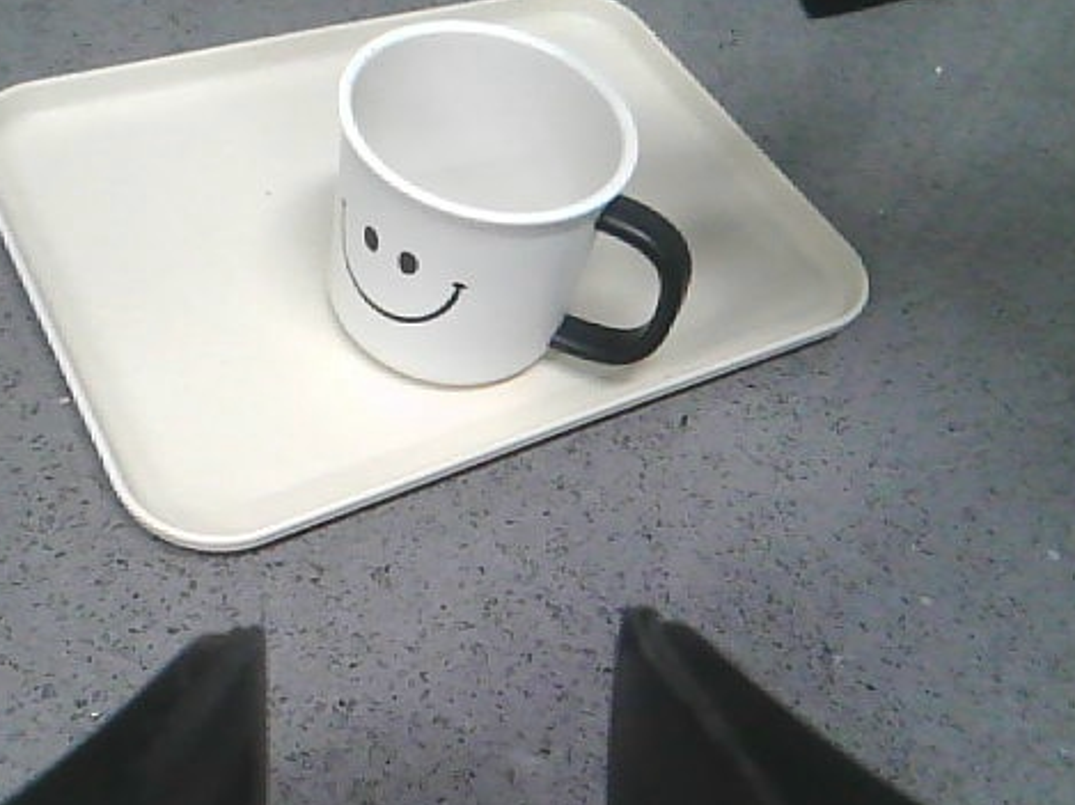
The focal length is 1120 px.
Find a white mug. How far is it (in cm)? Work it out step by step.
Location: (489, 154)
Edges: (503, 377), (522, 32)
Size in pixels = √((522 − 503)² + (377 − 32)²) = 346 px
Real size ≈ 11.4 cm
Distance = focal length × real size ÷ size in pixels = 1120 × 11.4 ÷ 346 = 36.9 cm
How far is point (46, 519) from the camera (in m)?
0.343
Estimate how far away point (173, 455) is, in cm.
36.0
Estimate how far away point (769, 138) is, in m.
0.515
